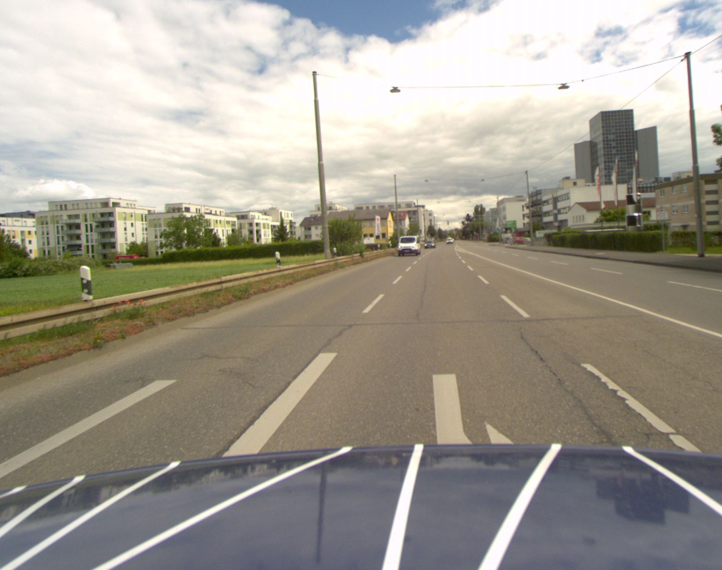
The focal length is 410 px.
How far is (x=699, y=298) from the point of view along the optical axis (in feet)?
29.4

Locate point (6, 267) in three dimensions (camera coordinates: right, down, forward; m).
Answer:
(-54.64, -3.37, 73.31)

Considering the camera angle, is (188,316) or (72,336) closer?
(72,336)

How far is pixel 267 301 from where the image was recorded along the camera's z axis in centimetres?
1226

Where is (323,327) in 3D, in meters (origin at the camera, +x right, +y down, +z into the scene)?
(-0.64, 0.80, 8.30)

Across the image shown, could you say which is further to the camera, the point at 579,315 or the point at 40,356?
the point at 579,315

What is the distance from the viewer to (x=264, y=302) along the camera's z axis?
39.7ft

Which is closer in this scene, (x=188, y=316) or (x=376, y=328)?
(x=376, y=328)

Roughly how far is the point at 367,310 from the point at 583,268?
44.7ft

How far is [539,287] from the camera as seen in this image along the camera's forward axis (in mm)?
12399

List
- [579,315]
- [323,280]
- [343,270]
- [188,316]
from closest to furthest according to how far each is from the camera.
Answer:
[579,315] → [188,316] → [323,280] → [343,270]

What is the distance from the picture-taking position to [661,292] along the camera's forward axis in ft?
33.6

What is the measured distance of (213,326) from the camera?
29.8 ft

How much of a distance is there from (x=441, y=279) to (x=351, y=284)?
3.77 meters

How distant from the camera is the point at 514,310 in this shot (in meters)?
8.81

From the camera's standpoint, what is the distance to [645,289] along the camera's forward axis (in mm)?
11008

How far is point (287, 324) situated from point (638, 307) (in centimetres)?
766

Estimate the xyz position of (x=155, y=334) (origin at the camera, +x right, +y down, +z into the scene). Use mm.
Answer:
(-3474, 813, 7832)

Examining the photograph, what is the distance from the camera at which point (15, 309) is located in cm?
2689

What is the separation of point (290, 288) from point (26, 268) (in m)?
76.4

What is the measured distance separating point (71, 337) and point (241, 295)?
4.24 m

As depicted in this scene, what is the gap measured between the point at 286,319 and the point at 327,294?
401 centimetres

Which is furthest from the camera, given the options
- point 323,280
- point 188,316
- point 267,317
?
point 323,280
